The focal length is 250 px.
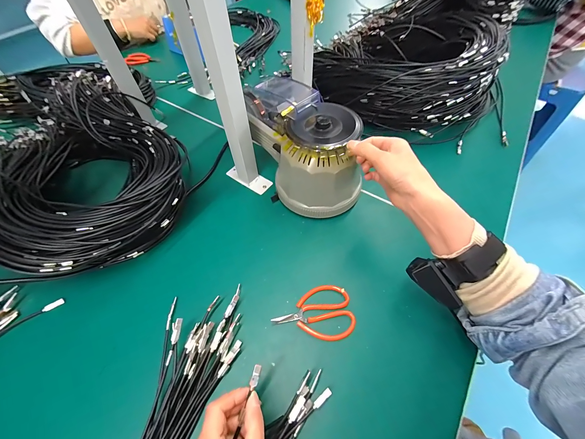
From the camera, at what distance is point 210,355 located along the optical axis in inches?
12.74

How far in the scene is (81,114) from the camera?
478 mm

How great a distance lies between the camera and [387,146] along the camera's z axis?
1.085ft

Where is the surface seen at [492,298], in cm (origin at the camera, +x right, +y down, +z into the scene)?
(22.9, 9.0, 28.2)

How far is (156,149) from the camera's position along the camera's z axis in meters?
0.390

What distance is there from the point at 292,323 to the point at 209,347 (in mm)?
115

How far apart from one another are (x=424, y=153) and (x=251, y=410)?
0.586 m

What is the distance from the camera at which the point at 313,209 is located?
431 millimetres

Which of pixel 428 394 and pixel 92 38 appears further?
pixel 92 38

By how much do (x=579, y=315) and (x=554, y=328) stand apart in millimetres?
22

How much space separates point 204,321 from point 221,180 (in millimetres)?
278

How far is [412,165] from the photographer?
294mm

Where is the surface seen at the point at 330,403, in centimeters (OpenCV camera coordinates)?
(4.7, 22.9, 30.7)

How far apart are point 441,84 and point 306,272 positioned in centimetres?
45.9

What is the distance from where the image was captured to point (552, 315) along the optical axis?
0.236 meters

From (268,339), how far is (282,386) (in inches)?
2.29

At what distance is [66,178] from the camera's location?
1.752 feet

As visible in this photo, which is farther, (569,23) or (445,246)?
(569,23)

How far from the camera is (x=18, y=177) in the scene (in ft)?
1.239

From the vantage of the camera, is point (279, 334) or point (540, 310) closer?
point (540, 310)

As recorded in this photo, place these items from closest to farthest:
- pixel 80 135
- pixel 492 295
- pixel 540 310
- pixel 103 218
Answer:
1. pixel 540 310
2. pixel 492 295
3. pixel 103 218
4. pixel 80 135

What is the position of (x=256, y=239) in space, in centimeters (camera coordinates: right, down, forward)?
(-6.3, 3.5, 43.7)

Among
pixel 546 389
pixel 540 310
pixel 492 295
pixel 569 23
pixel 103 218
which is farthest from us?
pixel 569 23
